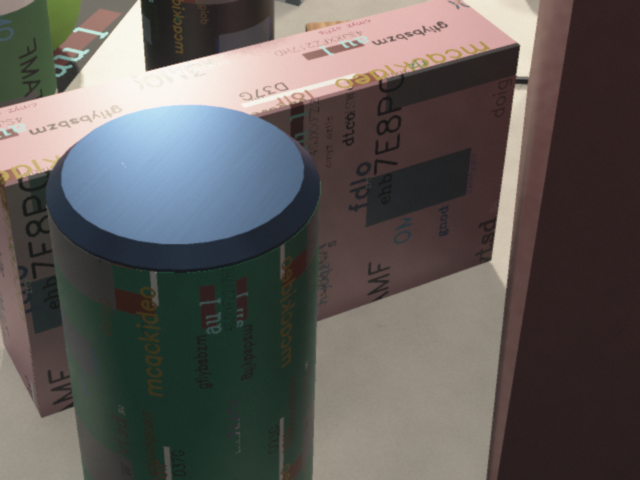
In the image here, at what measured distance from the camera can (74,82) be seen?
570mm

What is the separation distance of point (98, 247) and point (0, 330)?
16.7cm

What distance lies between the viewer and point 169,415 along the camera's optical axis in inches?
12.36

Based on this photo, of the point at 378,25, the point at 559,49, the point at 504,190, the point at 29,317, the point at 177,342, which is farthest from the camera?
the point at 504,190

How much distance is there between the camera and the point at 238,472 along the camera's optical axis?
1.086 feet

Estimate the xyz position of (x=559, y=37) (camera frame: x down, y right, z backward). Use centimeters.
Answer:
(-4.1, 4.8, -26.0)

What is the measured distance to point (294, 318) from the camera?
0.31m

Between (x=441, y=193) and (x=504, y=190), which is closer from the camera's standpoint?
(x=441, y=193)

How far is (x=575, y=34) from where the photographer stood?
0.725 feet

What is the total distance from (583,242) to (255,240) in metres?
0.08

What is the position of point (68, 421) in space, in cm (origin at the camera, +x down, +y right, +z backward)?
(5.8, -8.0, -40.9)

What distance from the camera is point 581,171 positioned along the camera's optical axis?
23.8 cm

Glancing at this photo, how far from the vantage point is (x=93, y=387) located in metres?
0.32

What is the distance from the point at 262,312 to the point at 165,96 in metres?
0.11

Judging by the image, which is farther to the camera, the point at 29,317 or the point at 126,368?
the point at 29,317

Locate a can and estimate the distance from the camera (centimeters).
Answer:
(189, 295), 29.0 centimeters

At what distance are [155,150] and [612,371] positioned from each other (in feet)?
0.40

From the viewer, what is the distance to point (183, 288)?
0.29 m
